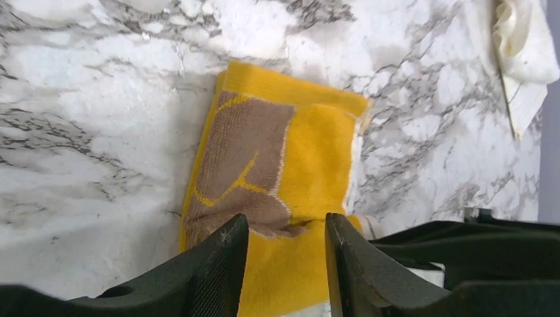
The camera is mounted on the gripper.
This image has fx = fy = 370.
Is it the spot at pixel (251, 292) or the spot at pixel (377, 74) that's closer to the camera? the spot at pixel (251, 292)
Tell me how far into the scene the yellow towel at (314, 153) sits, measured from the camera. Roughly 23.8 centimetres.
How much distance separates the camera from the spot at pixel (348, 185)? About 26.2 centimetres from the camera.
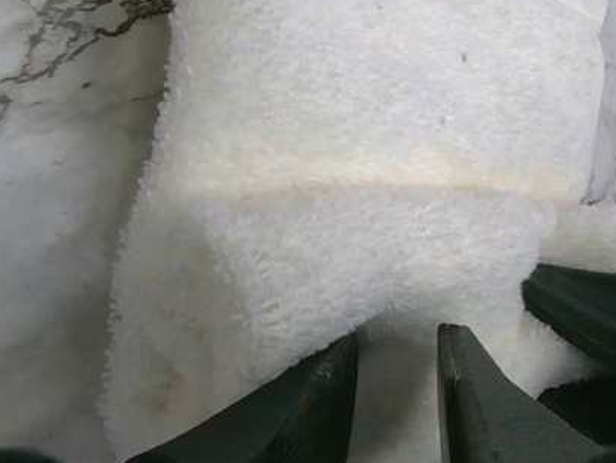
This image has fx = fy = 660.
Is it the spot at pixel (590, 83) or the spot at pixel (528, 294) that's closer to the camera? the spot at pixel (528, 294)
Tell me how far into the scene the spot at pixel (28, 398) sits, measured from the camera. Roughly 12.6 centimetres.
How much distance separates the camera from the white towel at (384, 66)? About 15.7 centimetres from the camera.
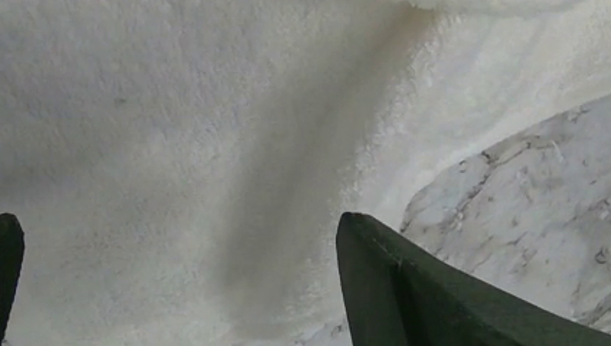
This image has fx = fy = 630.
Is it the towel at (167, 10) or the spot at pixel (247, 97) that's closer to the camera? the towel at (167, 10)
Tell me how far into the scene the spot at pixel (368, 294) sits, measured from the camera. Roughly 13.1 centimetres.
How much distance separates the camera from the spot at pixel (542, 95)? About 24.6 centimetres from the camera.
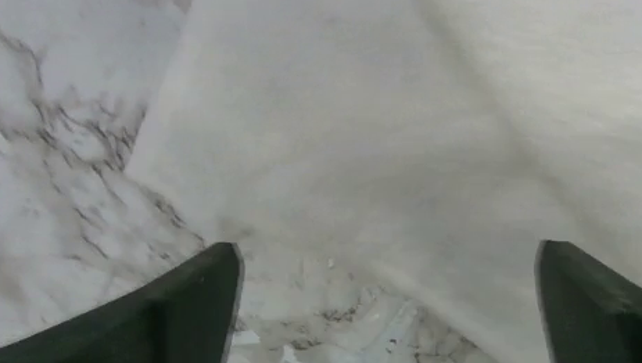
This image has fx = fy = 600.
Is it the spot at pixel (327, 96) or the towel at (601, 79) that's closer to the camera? the towel at (601, 79)
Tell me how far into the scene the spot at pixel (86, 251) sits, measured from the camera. Roughly 29.7 centimetres.
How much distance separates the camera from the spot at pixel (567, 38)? About 20.5 centimetres from the camera.
